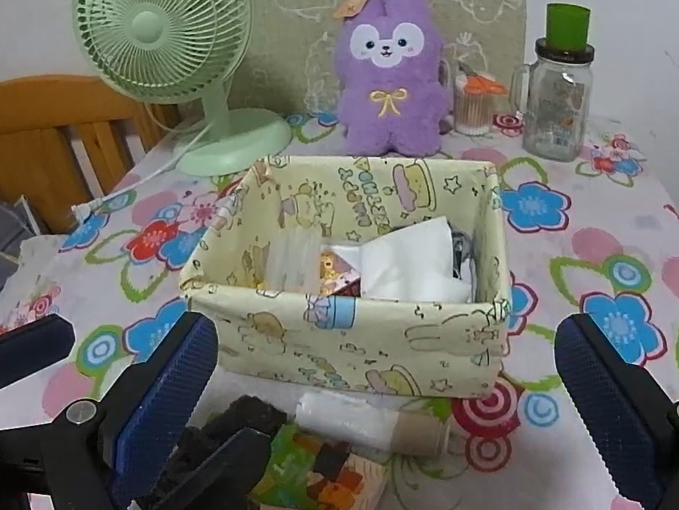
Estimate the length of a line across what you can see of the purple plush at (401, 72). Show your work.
Real size ≈ 12.9 cm
Opposite edges: (337, 74), (441, 71)
Apparent size = √((441 − 337)² + (74 − 71)²) = 104 px
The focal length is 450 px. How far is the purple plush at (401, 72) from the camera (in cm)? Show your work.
Distance = focal length × real size / apparent size = 450 × 12.9 / 104 = 55.8 cm
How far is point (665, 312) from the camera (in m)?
0.32
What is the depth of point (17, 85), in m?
0.66
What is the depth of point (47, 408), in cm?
25.5
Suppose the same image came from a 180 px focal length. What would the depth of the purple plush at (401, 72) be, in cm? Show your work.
Distance = focal length × real size / apparent size = 180 × 12.9 / 104 = 22.3 cm
